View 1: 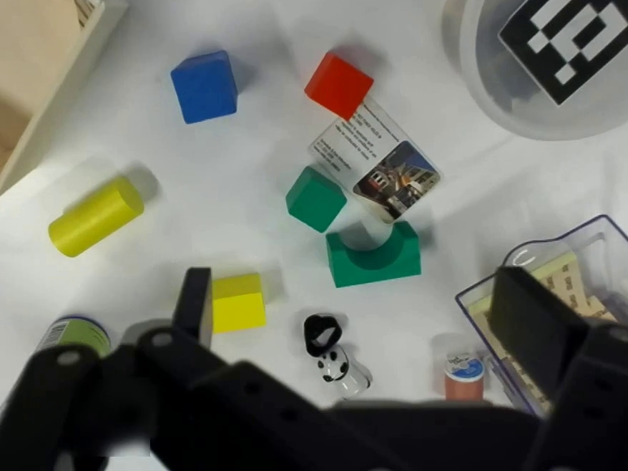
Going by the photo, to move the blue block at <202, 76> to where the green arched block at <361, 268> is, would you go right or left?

right

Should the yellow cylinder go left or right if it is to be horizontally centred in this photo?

right

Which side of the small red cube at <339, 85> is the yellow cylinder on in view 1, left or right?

left

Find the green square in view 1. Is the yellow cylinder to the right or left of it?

left

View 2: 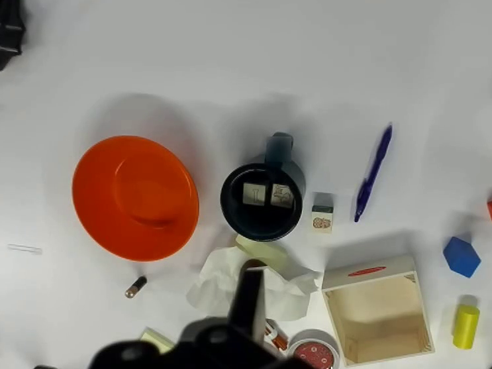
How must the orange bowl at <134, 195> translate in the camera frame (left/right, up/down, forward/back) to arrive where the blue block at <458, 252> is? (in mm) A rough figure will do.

458 mm to the right, 81 mm down, 57 mm back

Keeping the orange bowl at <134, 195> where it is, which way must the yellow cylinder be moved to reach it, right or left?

left

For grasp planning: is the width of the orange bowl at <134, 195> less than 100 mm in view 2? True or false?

false

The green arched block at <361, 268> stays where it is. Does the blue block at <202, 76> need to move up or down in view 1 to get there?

down

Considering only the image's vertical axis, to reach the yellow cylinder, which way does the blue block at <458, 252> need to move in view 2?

down

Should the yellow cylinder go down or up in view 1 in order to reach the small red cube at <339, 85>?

up

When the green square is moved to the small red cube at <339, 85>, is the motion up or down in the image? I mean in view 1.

up

